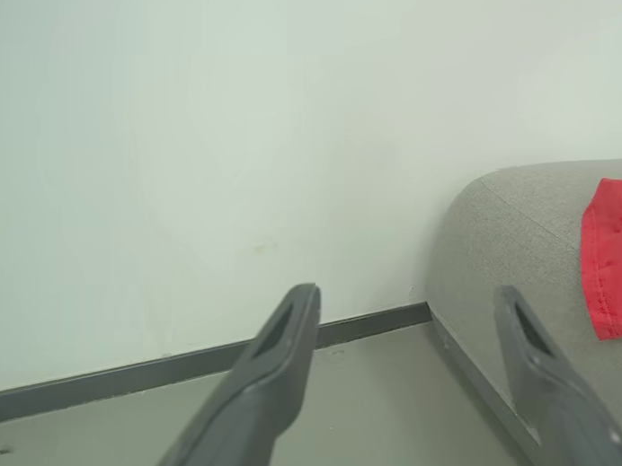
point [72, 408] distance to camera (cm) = 64.6
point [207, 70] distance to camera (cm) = 51.0
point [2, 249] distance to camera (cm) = 53.7
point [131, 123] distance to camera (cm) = 51.6
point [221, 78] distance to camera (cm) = 51.7
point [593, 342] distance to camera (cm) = 36.5
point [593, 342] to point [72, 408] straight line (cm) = 67.1
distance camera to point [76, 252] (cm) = 56.2
